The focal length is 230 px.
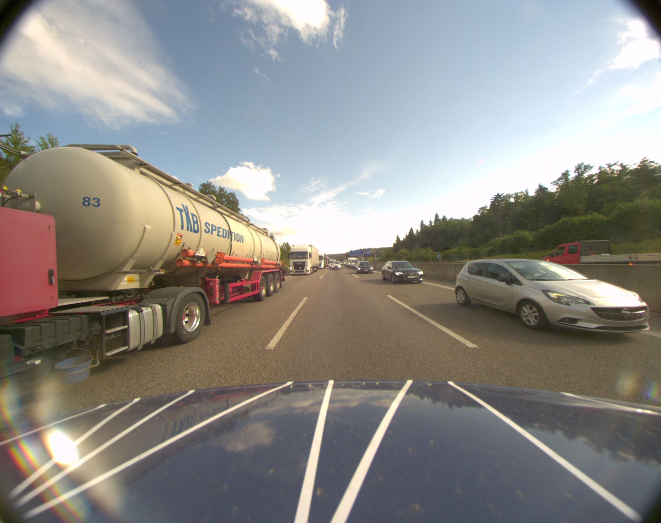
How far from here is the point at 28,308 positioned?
2476 millimetres

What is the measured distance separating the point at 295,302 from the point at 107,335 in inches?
264

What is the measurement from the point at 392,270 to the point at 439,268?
4.81m

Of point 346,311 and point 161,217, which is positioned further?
point 346,311

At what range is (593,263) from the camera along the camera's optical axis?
50.1ft

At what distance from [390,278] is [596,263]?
525 inches

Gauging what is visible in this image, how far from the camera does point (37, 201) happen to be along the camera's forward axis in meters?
3.22

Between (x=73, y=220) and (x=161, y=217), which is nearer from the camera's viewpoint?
(x=73, y=220)

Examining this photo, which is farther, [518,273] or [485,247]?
[485,247]

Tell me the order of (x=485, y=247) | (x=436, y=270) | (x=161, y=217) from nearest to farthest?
(x=161, y=217), (x=436, y=270), (x=485, y=247)

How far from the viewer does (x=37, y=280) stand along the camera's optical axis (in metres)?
2.56

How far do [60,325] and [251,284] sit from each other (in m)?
5.97

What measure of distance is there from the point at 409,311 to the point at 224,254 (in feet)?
19.5

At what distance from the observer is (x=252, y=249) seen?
8975 millimetres

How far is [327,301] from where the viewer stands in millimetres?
9779

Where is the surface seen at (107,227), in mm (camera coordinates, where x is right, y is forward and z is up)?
(-3294, 3415, 542)

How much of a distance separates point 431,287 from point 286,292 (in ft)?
27.3

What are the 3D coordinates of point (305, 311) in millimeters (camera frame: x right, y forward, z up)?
(-903, 7969, -1614)

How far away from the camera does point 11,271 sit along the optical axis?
2358 mm

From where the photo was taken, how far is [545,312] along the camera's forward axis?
4.39m

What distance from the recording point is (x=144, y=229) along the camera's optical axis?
3887 mm

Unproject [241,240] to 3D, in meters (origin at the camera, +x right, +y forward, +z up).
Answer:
(-3.10, 7.93, 0.80)

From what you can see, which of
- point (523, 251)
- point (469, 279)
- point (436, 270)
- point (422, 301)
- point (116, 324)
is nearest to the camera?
point (116, 324)
